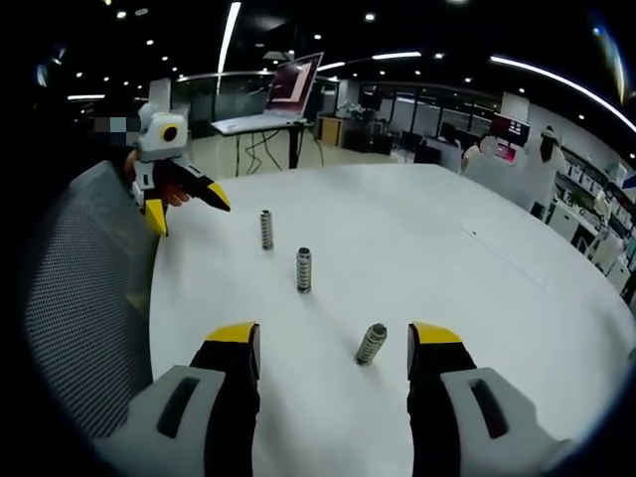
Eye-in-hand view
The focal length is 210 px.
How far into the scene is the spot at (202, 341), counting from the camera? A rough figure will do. 16 cm
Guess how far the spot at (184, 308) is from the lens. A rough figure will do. 19 cm
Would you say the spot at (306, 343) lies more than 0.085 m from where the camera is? Yes
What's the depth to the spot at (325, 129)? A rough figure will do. 487 cm
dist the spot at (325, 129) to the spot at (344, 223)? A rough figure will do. 522 cm
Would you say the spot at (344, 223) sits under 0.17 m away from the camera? No
